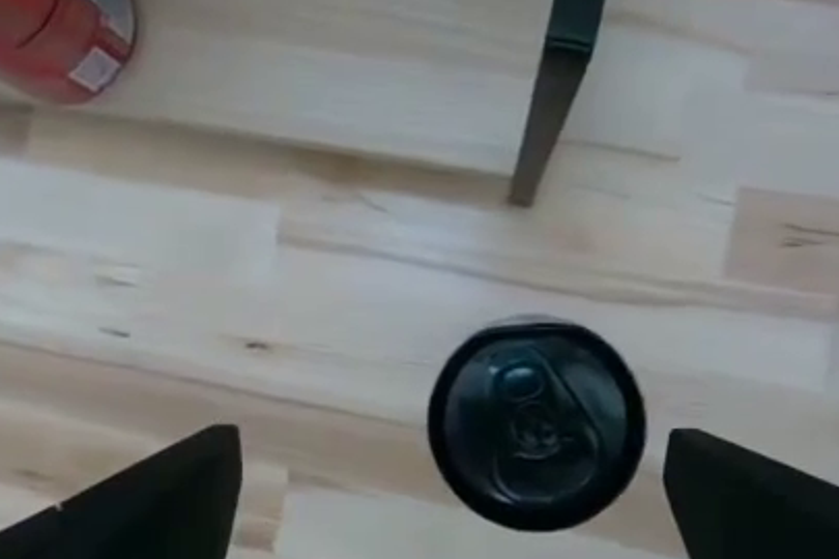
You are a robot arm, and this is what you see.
Operator: distance camera the dark lid seen at (537, 406)
[centimetres]
Robot: ~16.7 cm
Operator: Grasp planning: width of the dark lid seen at (537, 406)? [centimetres]
Robot: ~5.3 cm
Operator: Tell me the distance between the camera and the red can seen at (36, 19). [centimetres]
Robot: ~24.5 cm
